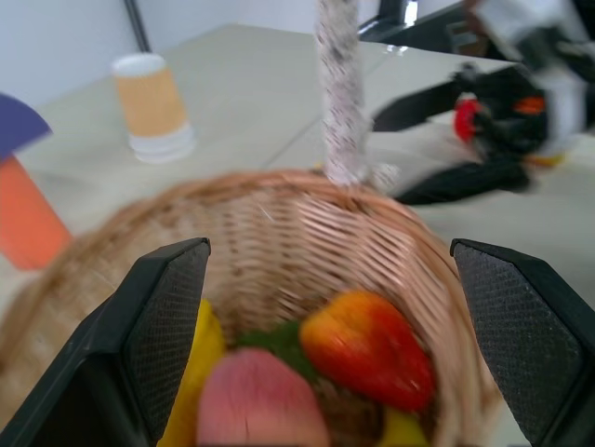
Reading the picture like a line of English text, which of the pink peach or the mango would you reach first?
Options: the pink peach | the mango
=> the pink peach
To slide the pink peach away from the mango, which way should I push it, right or left, from the camera's view?
Options: left | right
=> left
